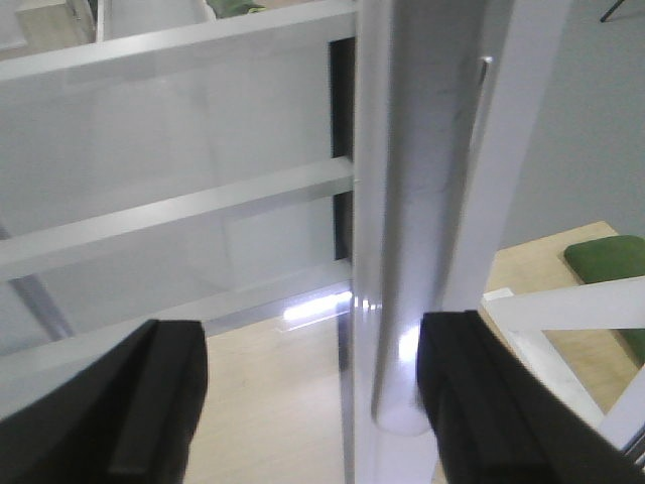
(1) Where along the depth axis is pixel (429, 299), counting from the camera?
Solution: 28.5 centimeters
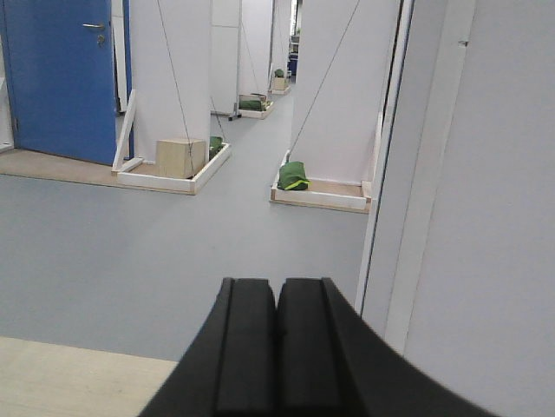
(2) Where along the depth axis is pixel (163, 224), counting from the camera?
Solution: 239.9 centimeters
